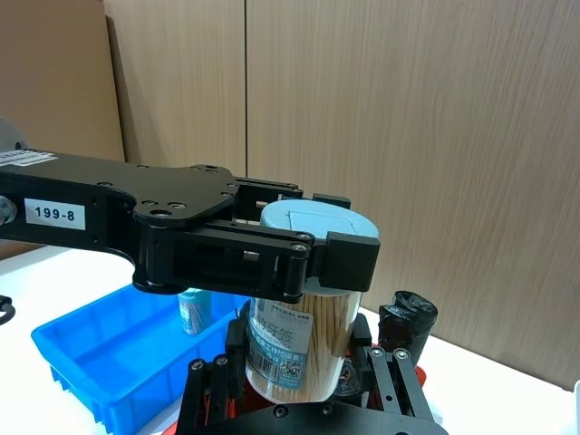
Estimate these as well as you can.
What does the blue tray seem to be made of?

Plastic

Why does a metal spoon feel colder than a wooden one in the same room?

Metal conducts heat away from your hand faster than wood does.

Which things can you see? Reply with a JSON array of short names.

["black gripper with a 199-8 label", "black gripper jaws at the bottom", "clear container of wooden sticks", "blue tray", "small container in the tray", "dark shiny object", "white surface", "wood-grain panel"]

How much farther off is the point at (221, 307) than the jar @ (303, 318)?

437mm

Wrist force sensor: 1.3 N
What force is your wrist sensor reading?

1.3 N

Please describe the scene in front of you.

A black gripper on an arm labelled 199-8 is reaching in from the left and holding a clear container of thin wooden sticks by its top, while the jaws of another black gripper surround it from below. Behind them, a blue plastic tray with a small container in it and a dark, shiny object sit on a white surface. The background is a wood-grain panel, with a brown surface at the upper left.

